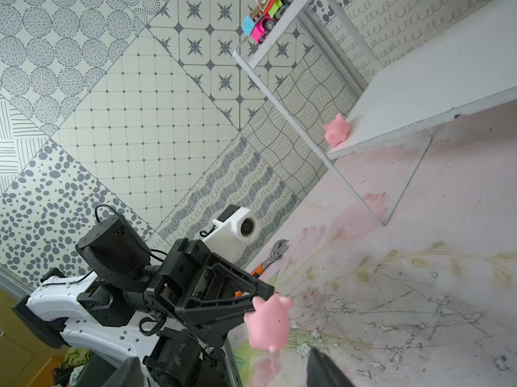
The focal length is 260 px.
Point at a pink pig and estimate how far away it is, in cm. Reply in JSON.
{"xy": [266, 322], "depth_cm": 19.5}
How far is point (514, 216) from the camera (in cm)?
30.2
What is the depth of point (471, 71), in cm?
25.6
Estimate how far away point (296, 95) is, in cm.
74.8
